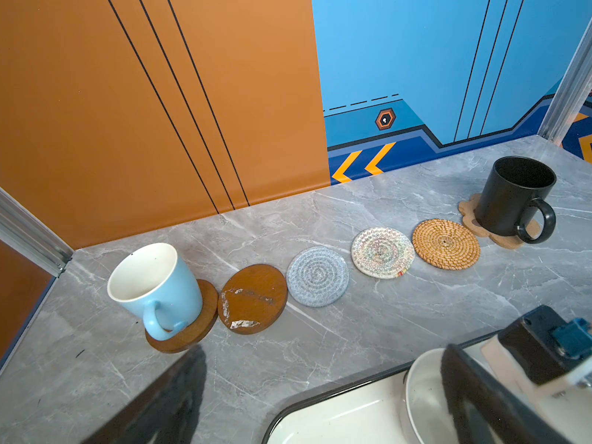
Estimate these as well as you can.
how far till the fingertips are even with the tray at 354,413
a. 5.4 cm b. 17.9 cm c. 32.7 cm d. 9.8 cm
d
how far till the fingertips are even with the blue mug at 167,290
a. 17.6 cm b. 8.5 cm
a
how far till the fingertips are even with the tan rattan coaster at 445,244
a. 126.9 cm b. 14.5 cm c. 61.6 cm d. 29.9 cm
d
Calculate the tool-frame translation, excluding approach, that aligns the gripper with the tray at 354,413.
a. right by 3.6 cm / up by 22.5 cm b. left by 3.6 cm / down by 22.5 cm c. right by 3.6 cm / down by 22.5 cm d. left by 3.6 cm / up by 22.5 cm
c
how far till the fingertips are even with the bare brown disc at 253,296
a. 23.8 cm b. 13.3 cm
a
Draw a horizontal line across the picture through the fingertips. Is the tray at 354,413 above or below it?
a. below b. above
a
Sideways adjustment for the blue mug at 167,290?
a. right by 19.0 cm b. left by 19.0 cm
b
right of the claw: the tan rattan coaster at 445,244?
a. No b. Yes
b
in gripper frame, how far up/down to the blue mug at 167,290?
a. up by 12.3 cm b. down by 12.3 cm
b
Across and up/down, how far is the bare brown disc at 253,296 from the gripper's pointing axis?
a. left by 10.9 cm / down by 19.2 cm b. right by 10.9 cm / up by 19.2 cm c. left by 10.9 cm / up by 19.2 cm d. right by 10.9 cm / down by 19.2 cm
a
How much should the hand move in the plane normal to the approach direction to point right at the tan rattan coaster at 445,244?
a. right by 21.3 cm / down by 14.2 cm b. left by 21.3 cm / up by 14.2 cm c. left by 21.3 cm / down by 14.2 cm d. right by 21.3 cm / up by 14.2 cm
a
